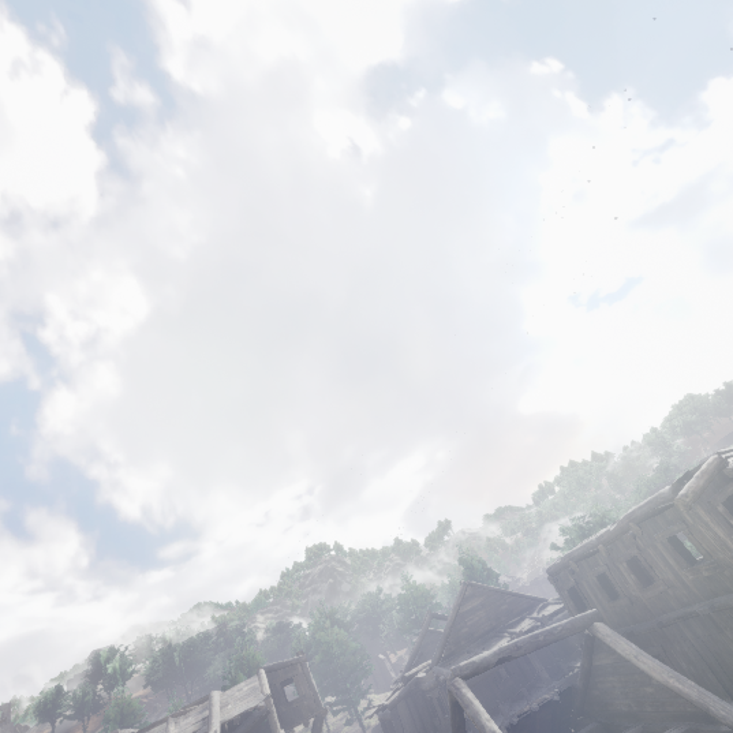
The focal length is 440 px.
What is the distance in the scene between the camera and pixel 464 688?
486 inches

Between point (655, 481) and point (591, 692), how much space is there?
4103cm

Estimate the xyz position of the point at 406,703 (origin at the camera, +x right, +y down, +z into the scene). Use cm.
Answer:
(284, 2373, 3061)

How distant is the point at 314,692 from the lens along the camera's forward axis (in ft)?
77.0

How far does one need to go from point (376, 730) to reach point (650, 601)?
37293 millimetres

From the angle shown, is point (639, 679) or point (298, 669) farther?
point (298, 669)

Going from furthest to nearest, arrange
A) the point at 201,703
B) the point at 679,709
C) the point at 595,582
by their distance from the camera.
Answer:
the point at 201,703 > the point at 595,582 > the point at 679,709

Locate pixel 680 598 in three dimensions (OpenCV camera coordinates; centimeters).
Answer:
(972, 719, 1331)

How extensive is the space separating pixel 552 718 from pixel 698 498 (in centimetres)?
939

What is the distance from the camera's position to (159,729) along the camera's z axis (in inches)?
851

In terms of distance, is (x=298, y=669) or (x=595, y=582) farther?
(x=298, y=669)

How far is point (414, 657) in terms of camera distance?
32491 mm

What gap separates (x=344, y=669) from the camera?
1531 inches

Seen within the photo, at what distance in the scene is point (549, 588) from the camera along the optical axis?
65.5m

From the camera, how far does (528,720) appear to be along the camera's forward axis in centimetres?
1455

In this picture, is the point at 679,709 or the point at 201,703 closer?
the point at 679,709

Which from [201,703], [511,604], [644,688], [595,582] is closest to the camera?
[644,688]

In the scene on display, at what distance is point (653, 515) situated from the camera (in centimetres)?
1345

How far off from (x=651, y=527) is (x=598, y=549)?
3.03 m

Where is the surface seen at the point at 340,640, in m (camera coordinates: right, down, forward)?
(-2.30, 25.28, 40.17)

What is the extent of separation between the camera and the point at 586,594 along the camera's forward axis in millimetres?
17392

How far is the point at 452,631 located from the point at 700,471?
18626 millimetres

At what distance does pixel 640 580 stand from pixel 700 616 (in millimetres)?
1967
